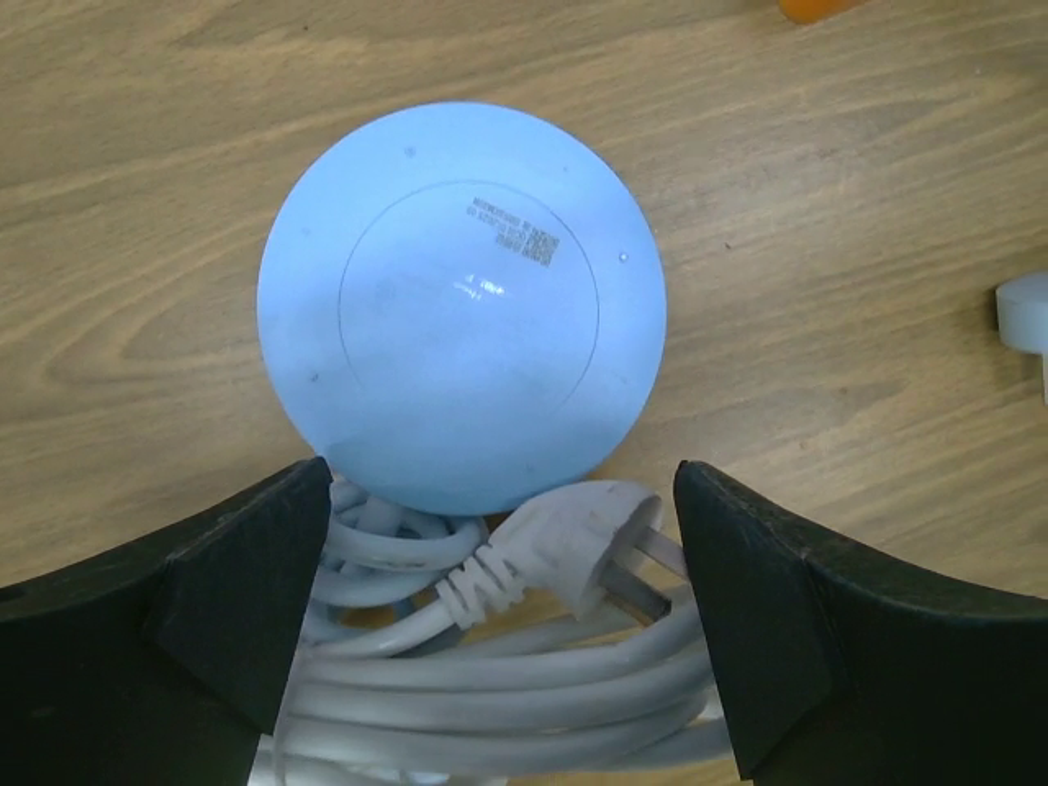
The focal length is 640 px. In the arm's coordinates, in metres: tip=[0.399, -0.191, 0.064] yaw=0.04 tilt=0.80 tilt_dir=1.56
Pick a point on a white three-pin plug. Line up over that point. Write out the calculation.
White three-pin plug: pixel (573, 541)
Where the gripper would land: (502, 462)
Gap right in the picture ≈ 0.015 m
Gap up in the picture ≈ -0.014 m
Picture right, in the arm's axes = (cos(yaw), sin(yaw)) = (cos(0.04), sin(0.04)) = (0.999, 0.040)
Picture up, in the arm's axes = (-sin(yaw), cos(yaw)) = (-0.040, 0.999)
Move = gap right × picture right + gap up × picture up = 0.015 × (0.999, 0.040) + (-0.014) × (-0.040, 0.999) = (0.016, -0.013) m
New position = tip + move = (0.399, -0.191) + (0.016, -0.013) = (0.415, -0.204) m
Length of the move = √(0.016² + (-0.013)²) = 0.021 m
Lined up to begin with (within 0.02 m)? 0.021 ≥ 0.02, so no
